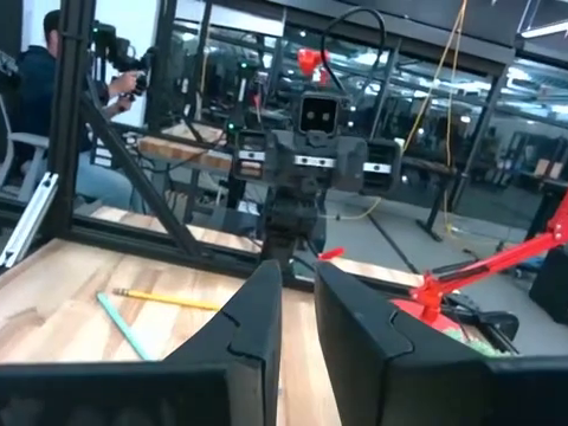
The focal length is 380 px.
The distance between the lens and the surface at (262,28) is 454.4 cm.
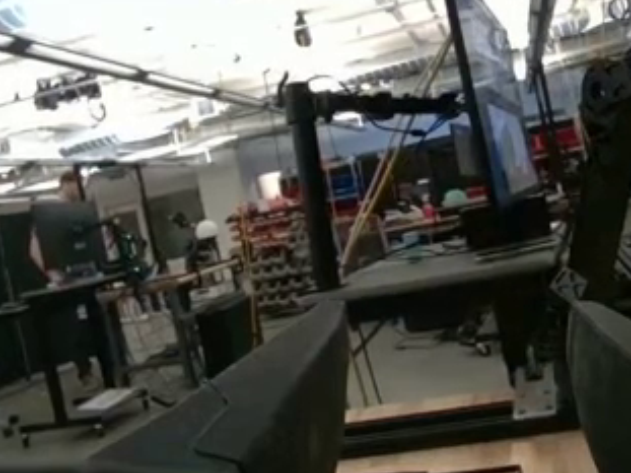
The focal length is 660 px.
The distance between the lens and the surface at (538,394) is 77.8 cm.
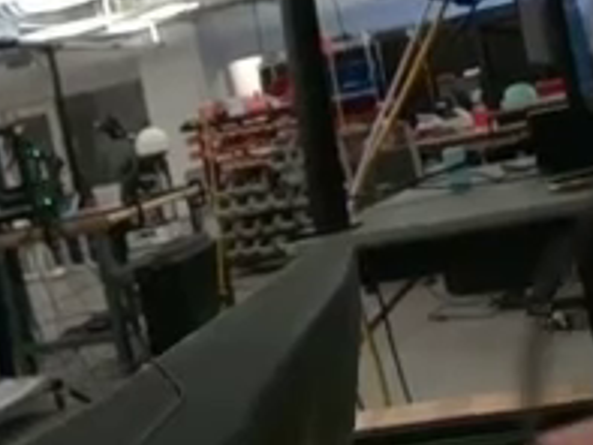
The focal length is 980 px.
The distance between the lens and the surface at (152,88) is 521.4 cm.
